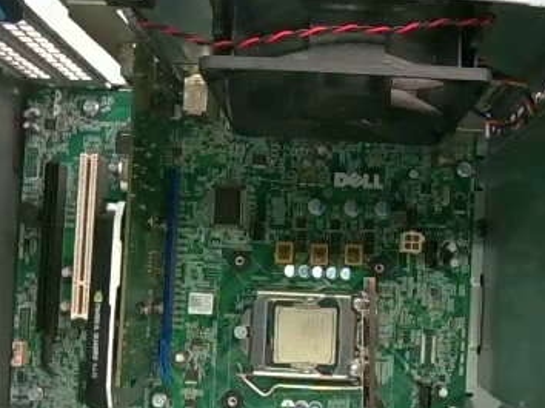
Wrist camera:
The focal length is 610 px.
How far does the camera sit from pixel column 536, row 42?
Around 22.0 centimetres

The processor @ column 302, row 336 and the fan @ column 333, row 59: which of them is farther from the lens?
The processor

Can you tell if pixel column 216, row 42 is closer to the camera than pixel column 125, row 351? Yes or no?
Yes

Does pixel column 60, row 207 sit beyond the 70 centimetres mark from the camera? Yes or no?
No

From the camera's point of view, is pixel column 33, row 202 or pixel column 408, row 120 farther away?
Pixel column 33, row 202

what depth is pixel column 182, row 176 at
Around 33.6 centimetres

